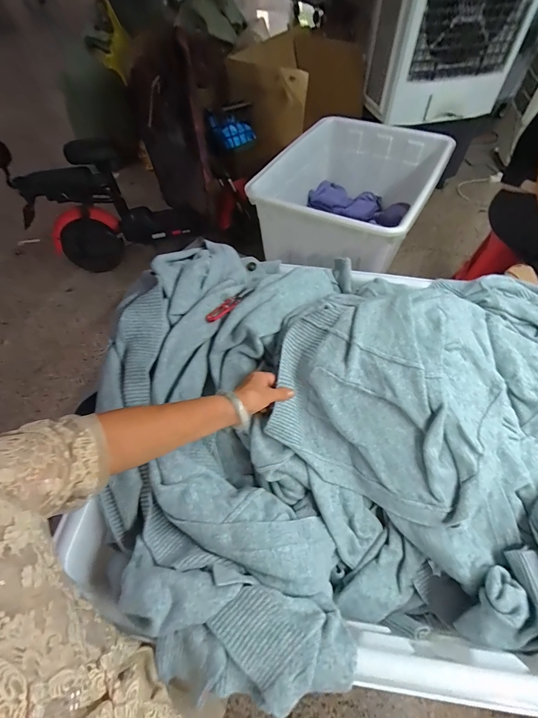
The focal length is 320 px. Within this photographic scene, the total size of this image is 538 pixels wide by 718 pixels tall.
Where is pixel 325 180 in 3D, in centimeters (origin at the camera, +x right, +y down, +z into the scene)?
(34.8, -108.7, 197.7)

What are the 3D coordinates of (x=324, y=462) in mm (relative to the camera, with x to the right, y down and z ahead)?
(97, 182, 570)

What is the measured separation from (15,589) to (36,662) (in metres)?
0.050

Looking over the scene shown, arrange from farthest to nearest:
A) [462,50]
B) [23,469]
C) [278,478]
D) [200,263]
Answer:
[462,50]
[200,263]
[278,478]
[23,469]

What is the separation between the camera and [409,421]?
1.850 ft

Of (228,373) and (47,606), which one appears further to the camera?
(228,373)

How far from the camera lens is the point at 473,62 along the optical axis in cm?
180.9

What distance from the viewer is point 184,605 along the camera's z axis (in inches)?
15.68

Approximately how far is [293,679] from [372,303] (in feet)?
1.800

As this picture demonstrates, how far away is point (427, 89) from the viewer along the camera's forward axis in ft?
6.190

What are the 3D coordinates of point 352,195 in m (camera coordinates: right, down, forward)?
(0.521, -1.023, 2.025)

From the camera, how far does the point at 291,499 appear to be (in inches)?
22.49

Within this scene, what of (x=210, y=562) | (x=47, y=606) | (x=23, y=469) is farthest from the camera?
(x=210, y=562)

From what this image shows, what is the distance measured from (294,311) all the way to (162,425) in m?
0.330

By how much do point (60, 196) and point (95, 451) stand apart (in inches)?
68.08

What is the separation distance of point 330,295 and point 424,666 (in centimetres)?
59.6

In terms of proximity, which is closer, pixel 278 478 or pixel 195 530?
pixel 195 530

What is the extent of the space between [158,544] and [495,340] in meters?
0.730

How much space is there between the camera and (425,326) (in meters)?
0.572

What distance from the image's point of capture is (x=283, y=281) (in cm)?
66.4

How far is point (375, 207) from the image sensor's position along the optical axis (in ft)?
6.616

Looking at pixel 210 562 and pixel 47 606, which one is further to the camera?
pixel 210 562

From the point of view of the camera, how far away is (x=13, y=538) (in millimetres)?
253
